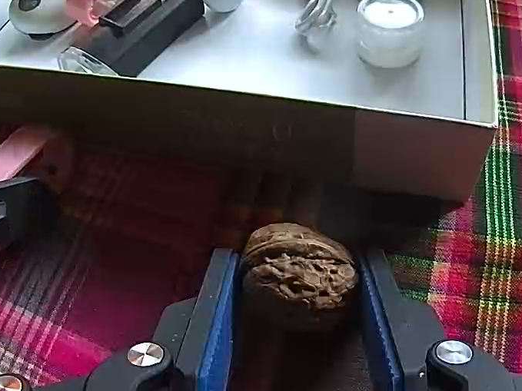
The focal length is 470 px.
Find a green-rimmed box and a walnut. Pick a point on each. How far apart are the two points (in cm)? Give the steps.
Green-rimmed box: at (242, 92), depth ≈ 12.6 cm
Walnut: at (297, 283), depth ≈ 10.5 cm
Offset in the image plane ≈ 4.8 cm
Depth offset = 12.6 - 10.5 = 2.1 cm
Distance = sqrt(offset in the image plane^2 + depth offset^2) = sqrt(4.8^2 + 2.1^2) = 5.2 cm
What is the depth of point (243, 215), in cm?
14.4
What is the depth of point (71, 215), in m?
0.148
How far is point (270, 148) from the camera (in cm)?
14.2
